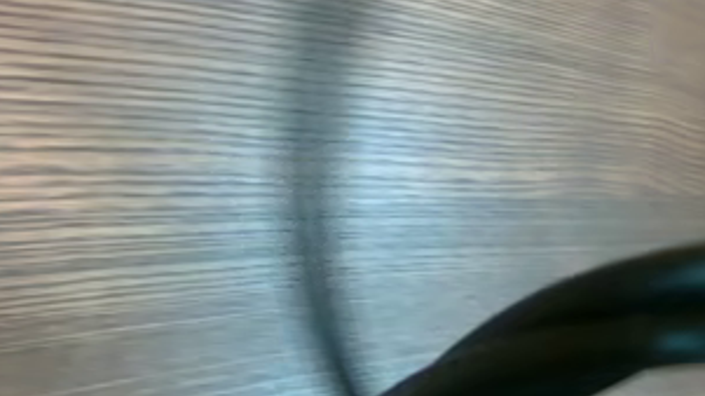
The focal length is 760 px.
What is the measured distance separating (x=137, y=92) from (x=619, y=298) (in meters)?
0.139

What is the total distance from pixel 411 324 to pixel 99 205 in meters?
0.122

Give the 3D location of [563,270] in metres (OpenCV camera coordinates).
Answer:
(0.089, 0.031, 0.321)

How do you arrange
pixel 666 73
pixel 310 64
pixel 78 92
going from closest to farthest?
pixel 78 92
pixel 310 64
pixel 666 73

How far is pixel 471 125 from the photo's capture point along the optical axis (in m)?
0.272

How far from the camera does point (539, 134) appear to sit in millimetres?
297

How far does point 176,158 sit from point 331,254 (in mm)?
62

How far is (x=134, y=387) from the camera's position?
20.3 centimetres

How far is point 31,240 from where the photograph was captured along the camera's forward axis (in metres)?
0.181

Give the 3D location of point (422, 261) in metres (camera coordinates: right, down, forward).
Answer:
(0.025, 0.023, 0.267)

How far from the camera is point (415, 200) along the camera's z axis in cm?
26.0

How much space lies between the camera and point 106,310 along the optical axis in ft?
0.639

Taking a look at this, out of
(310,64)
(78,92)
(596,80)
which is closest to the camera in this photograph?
(78,92)

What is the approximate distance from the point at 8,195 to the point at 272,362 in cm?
9.3

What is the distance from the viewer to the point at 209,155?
208mm

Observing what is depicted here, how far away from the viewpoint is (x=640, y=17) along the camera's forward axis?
328 millimetres

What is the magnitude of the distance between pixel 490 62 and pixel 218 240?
0.121 m

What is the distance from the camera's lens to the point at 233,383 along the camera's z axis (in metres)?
0.223

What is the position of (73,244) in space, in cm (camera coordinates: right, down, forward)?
(-6.9, 1.2, 18.7)

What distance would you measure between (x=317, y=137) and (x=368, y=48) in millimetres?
33

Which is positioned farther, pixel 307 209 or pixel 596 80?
pixel 596 80

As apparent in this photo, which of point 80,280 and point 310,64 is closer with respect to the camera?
point 80,280

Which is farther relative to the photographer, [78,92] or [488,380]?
[78,92]
